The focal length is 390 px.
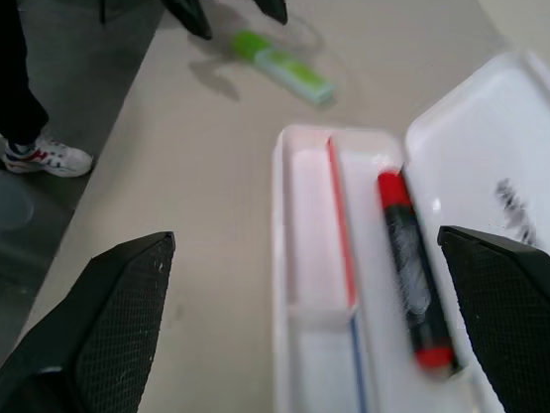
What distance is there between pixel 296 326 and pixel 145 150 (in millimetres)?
162

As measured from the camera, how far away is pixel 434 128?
252 mm

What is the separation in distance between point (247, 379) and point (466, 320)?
0.124m

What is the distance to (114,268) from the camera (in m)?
0.072

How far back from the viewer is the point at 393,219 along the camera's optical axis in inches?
8.91

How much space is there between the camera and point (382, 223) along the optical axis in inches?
9.64

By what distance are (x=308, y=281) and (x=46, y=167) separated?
144.6 centimetres

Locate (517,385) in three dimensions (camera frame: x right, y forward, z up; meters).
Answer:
(0.044, 0.070, -0.033)

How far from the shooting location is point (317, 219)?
253 millimetres

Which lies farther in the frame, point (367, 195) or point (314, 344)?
point (367, 195)

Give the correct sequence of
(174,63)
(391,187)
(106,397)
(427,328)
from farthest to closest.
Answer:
(174,63), (391,187), (427,328), (106,397)

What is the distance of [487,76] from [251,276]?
18.0 centimetres

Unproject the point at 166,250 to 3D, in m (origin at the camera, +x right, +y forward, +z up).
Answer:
(-0.027, 0.098, -0.011)

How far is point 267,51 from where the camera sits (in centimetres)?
35.2

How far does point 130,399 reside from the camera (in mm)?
70

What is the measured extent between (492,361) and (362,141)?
0.694 ft

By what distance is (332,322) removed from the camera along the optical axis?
20.8 cm

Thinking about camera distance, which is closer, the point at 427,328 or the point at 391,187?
the point at 427,328

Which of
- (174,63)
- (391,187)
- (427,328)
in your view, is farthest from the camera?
(174,63)

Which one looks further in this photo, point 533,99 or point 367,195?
point 367,195

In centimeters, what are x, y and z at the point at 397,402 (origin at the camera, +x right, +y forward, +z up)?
(5.8, 18.2, -9.3)

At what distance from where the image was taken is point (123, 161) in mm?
270

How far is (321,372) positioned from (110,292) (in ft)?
0.491
